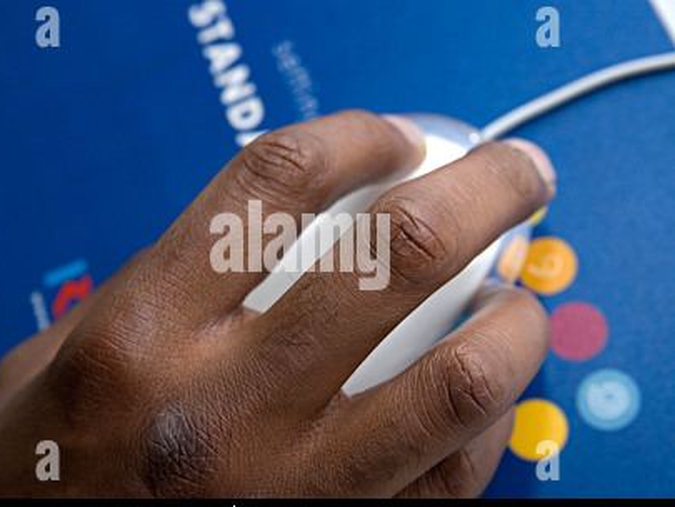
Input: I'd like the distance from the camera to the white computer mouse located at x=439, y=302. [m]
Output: 0.279
